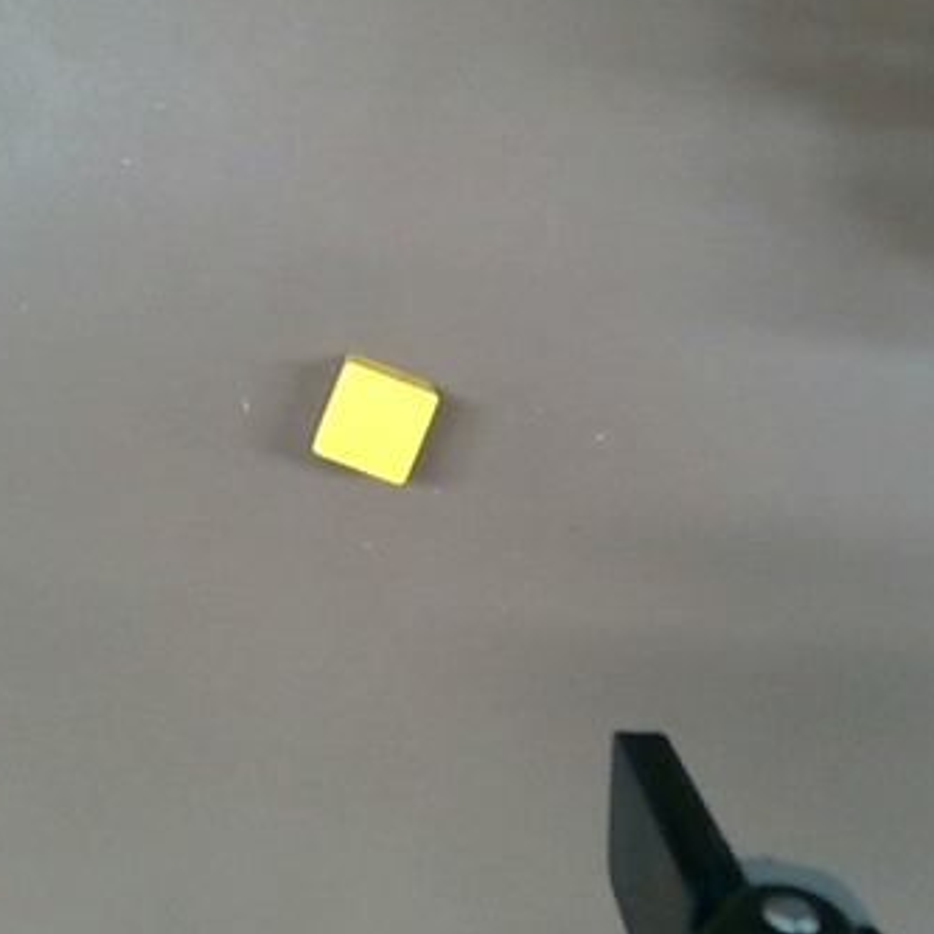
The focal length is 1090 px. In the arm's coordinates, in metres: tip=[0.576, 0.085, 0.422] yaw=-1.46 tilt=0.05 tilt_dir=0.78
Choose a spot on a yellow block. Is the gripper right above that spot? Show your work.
Yellow block: at (382, 408)
Going straight down, the gripper lands at: (370, 425)
Offset right in the image ≈ 0.007 m
Offset up in the image ≈ 0.008 m
Image right, in the arm's axes = (cos(yaw), sin(yaw)) = (cos(-1.46), sin(-1.46)) = (0.111, -0.994)
Image up, in the arm's axes = (-sin(yaw), cos(yaw)) = (0.994, 0.111)
Move = offset right × image right + offset up × image up = 0.007 × (0.111, -0.994) + 0.008 × (0.994, 0.111) = (0.009, -0.006) m
Goal = tip + move = (0.576, 0.085) + (0.009, -0.006) = (0.585, 0.079) m
Length of the move = √(0.009² + (-0.006)²) = 0.011 m
Lined up (within 0.02 m)? 0.011 < 0.02, so yes
